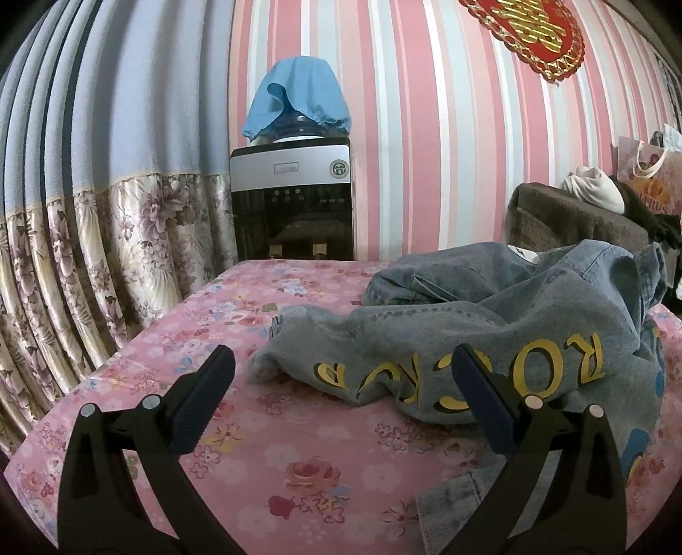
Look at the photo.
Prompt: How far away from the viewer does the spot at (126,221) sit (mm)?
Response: 425

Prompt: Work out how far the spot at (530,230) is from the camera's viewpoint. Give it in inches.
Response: 30.6

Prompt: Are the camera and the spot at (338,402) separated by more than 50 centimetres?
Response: no

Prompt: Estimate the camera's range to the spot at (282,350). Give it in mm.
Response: 215

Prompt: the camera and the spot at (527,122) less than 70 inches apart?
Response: yes

